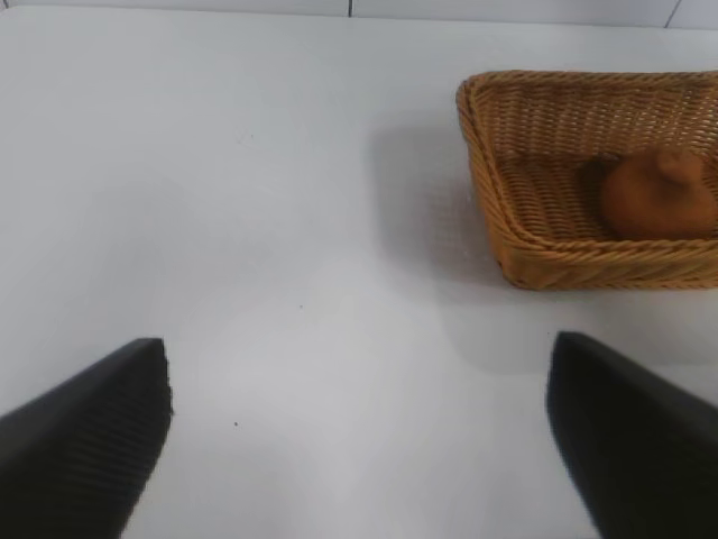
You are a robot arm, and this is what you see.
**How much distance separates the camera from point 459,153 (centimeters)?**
Approx. 54.1 cm.

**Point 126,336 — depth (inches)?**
Approx. 15.8 in.

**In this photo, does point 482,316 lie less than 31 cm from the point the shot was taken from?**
No.

